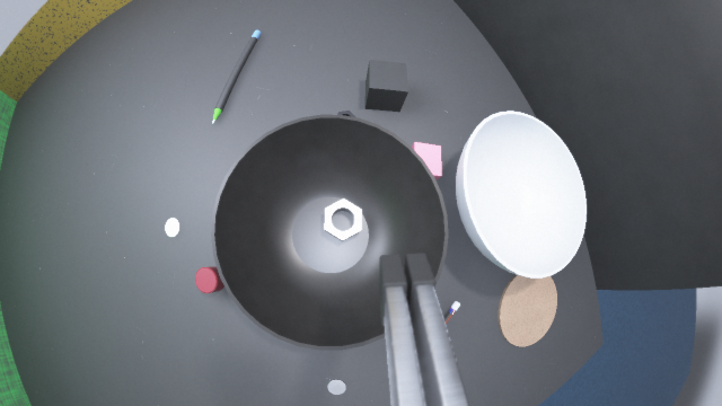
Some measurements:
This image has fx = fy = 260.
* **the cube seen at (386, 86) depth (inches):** 9
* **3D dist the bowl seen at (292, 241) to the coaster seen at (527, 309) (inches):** 11
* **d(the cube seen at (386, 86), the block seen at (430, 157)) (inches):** 3
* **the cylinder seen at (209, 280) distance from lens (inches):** 8
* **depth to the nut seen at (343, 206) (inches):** 9
